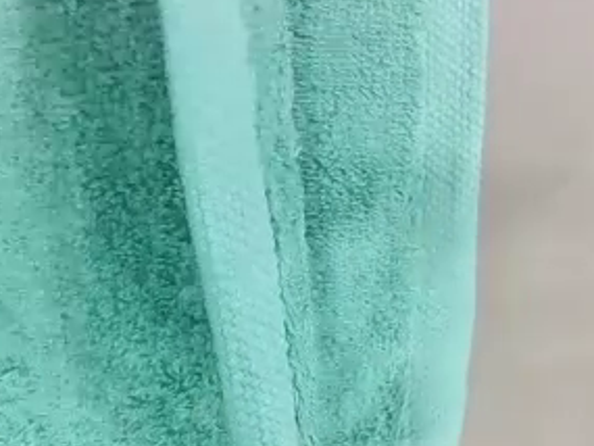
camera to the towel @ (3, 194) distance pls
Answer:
14.9 cm
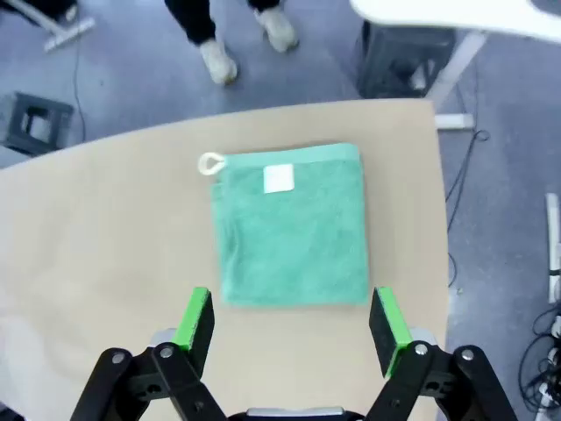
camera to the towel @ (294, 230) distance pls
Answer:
35.5 cm
